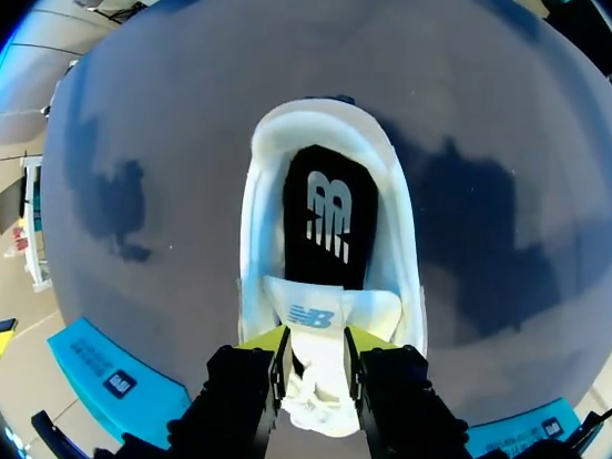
The spot at pixel [410, 98]: less than 7 cm from camera? (yes/no)
=> No.
Report the depth value at the spot at pixel [305, 383]. In centimetres, please. Just the number.
=> 13.2
Can you tell me whether the spot at pixel [428, 333] or the spot at pixel [299, 431] is closer to the camera?
=> spot at pixel [428, 333]
does the camera sit more than 70 cm from the spot at pixel [180, 378]
(yes/no)
=> No.
At what distance from the camera does the spot at pixel [196, 350] appear in centimetres? Just the number.
=> 25.3
Tell me how far into the scene the spot at pixel [141, 187] sits, measured from the camera. In centimetres, please. Just the number.
=> 22.9
How far is the spot at pixel [299, 431] from the spot at pixel [180, 378] in centimetres? Just the number.
=> 20.4
